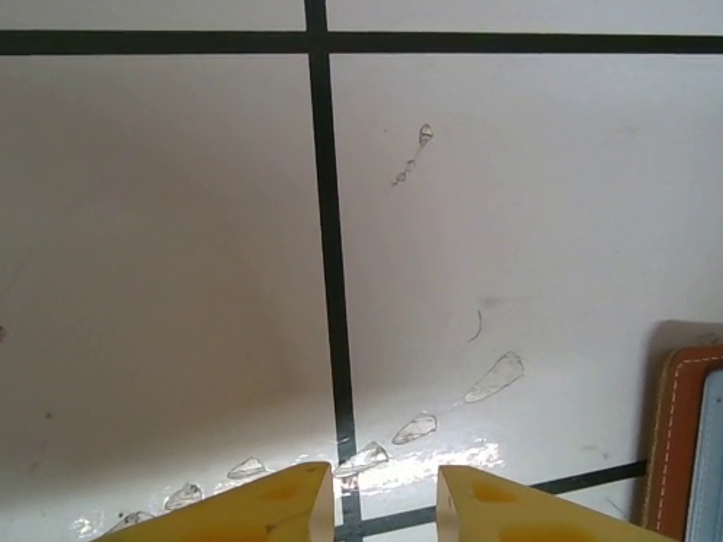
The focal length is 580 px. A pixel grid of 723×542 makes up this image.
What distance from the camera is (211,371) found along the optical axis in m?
0.111

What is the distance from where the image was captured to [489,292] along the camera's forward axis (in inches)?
4.83

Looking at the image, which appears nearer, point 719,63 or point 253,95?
point 253,95

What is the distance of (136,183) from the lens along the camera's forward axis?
10.3cm

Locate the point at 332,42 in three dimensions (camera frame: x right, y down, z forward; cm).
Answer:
(-0.5, -4.3, 10.8)

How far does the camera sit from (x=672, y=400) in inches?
5.08

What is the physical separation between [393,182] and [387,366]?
0.038 m

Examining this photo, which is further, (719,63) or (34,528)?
(719,63)

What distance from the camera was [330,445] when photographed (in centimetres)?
11.9

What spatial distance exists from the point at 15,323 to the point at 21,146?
31 millimetres

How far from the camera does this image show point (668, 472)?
13.1cm

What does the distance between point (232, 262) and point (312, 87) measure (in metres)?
0.036

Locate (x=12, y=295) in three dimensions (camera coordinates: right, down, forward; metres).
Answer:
(-0.061, 0.004, 0.101)

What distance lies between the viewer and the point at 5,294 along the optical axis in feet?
0.331

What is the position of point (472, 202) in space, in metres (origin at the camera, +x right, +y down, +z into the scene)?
(0.023, -0.014, 0.119)

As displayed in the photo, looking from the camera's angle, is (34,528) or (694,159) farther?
(694,159)

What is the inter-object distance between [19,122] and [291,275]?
5.3cm

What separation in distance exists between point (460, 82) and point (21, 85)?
0.079 metres

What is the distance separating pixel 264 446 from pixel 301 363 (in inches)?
0.73

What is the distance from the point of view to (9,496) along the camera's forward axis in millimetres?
105

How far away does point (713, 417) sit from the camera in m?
0.130
